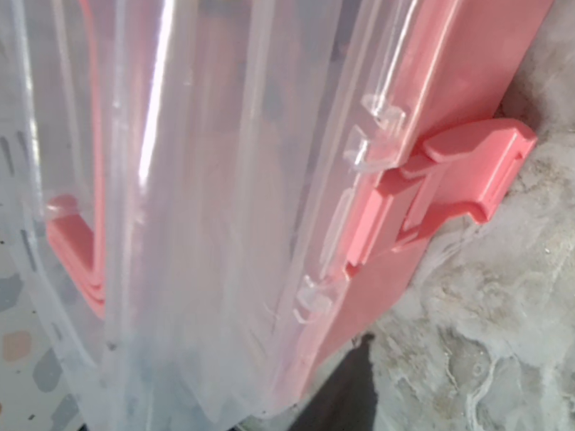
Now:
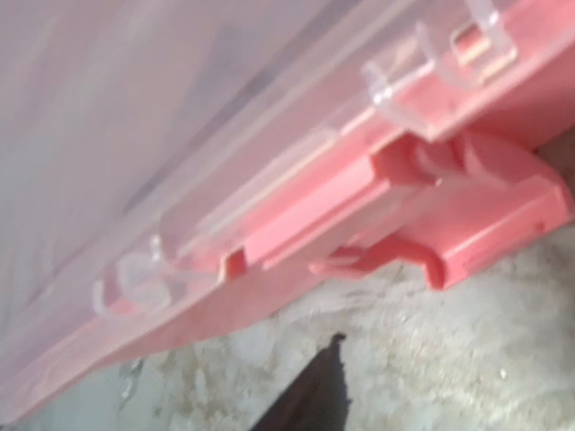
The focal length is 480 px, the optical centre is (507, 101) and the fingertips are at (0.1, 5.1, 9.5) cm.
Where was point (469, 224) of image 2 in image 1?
[482, 173]
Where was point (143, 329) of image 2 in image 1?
[329, 321]
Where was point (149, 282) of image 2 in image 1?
[316, 298]
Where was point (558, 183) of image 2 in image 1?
[514, 126]
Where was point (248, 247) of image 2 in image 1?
[350, 258]
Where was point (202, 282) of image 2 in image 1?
[341, 285]
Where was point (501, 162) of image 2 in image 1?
[459, 142]
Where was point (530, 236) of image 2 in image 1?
[517, 164]
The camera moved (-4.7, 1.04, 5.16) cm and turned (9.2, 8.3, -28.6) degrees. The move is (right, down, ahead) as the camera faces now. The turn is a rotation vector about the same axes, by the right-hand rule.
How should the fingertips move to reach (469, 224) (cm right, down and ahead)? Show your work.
Same point in image 1: (482, 173)
Lens distortion: small
Corrected for the turn = (482, 173) rotated by (-9.2, -8.3, 28.6) degrees = (359, 214)
Parallax in x = 359 - 469 = -110 px
Pixels from centre = 359 - 507 = -148 px
Depth = (focal length * move right - pixels from centre * move ahead) / parallax = (480 * (-4.7) - (-148) * 5.16) / (-110) = (-2256 - (-763.68)) / (-110) = -1492.32 / (-110) = 13.6 cm
Right of the camera: about -1.1 cm
Down from the camera: about 3.3 cm
From the fingertips = (right, down, depth) - fingertips = (-1.1, 3.3, 13.6) - (0.1, 5.1, 9.5) = (-1.2, -1.8, 4.1) cm
Between the fingers? no
